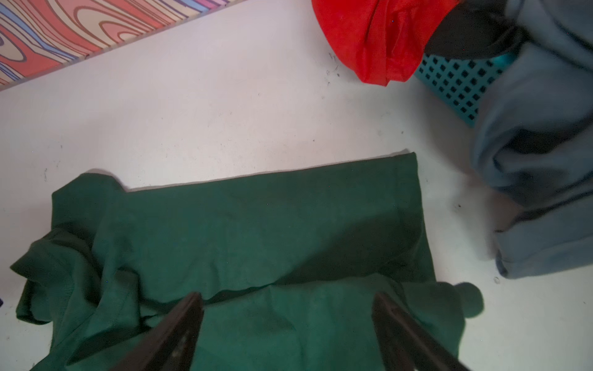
Where along the depth axis is point (429, 191), counting from the camera, in cm?
Point (429, 191) is at a depth of 23.5 centimeters.
i need the depth for point (517, 172)
Measure in cm.
The distance between the lens and point (517, 172) is 16.7 centimeters.
I'd like the distance from the camera to point (115, 108). Measure in cm.
Point (115, 108) sits 35.8 centimeters from the camera.
Point (373, 57): more than 15 centimeters from the lens or not?
yes
Who's closer to the camera, point (521, 143) or point (144, 350)?
Between point (144, 350) and point (521, 143), the nearer to the camera turns out to be point (144, 350).
